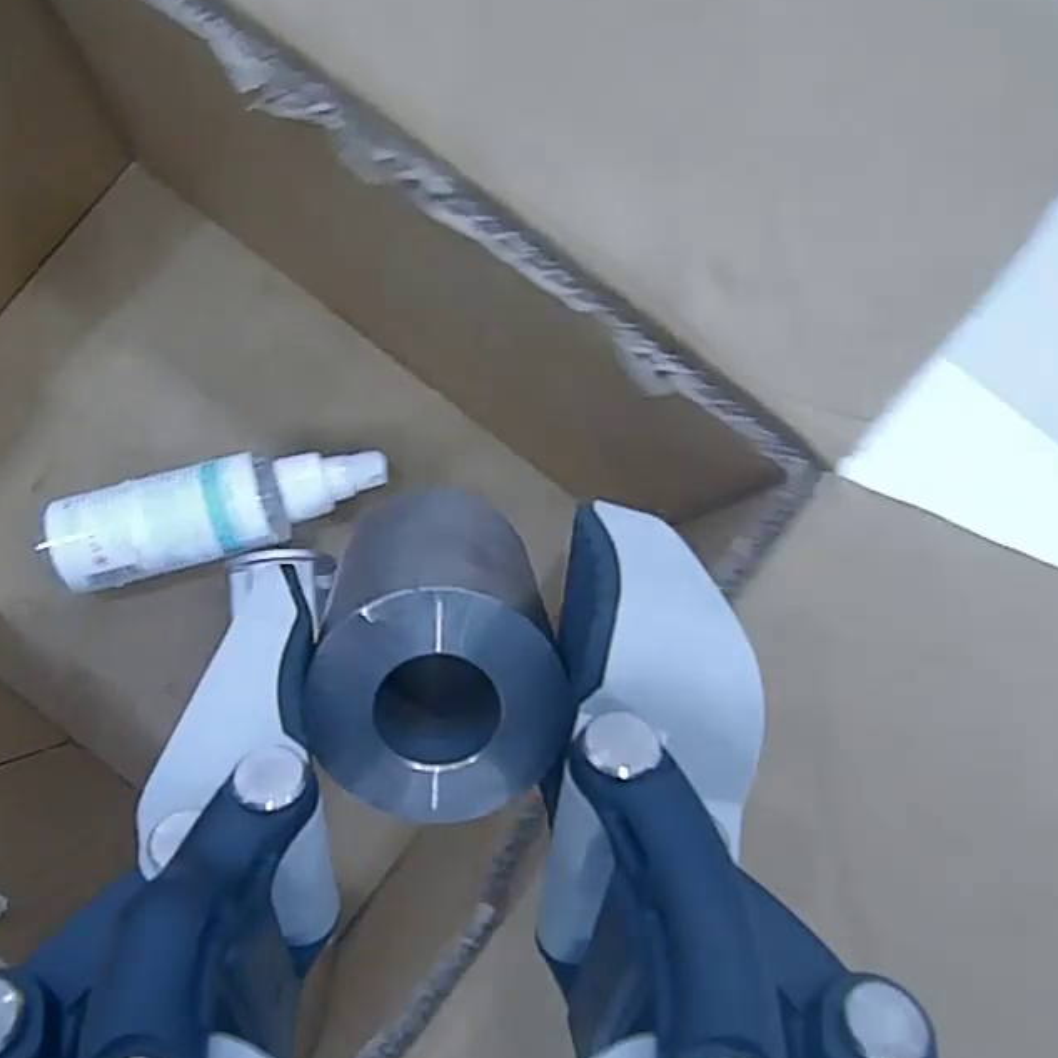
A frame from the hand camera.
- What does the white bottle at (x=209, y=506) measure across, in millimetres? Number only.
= 40
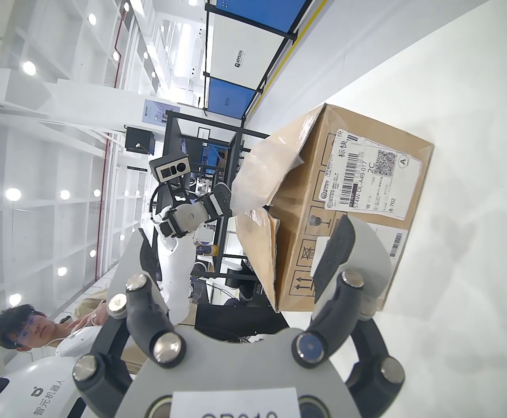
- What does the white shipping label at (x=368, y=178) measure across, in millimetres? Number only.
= 83
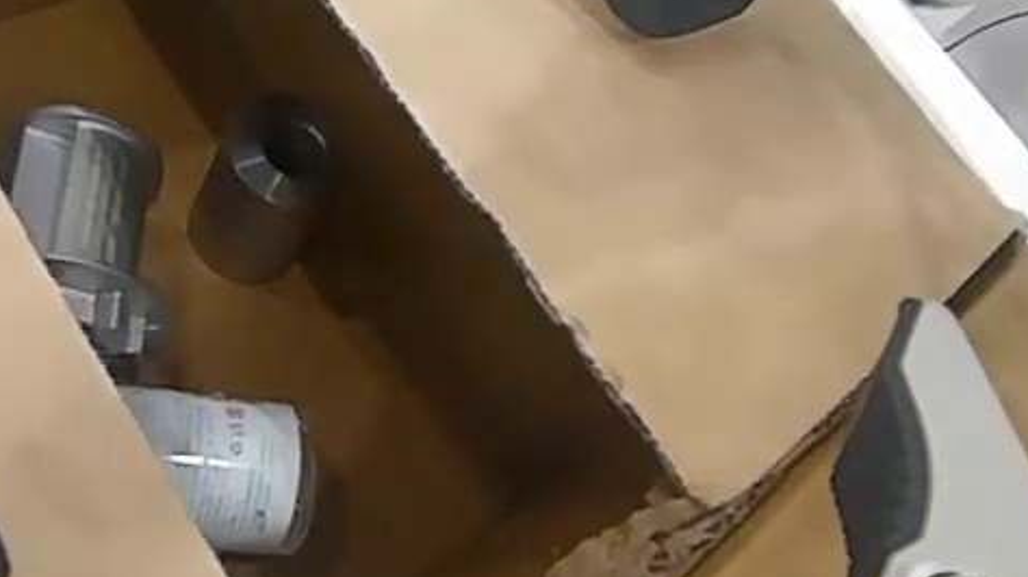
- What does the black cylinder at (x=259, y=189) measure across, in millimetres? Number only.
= 33
